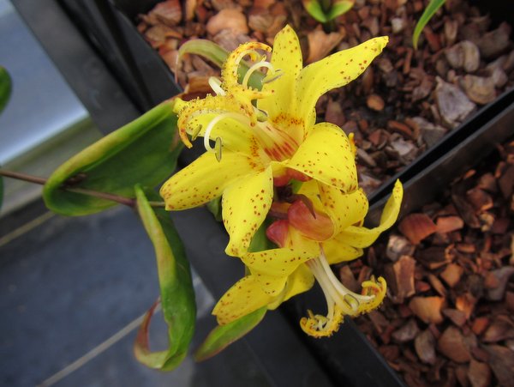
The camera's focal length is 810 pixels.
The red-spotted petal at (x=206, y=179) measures 1.1 cm across.
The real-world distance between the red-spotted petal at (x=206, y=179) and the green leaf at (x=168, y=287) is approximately 3.6 cm.
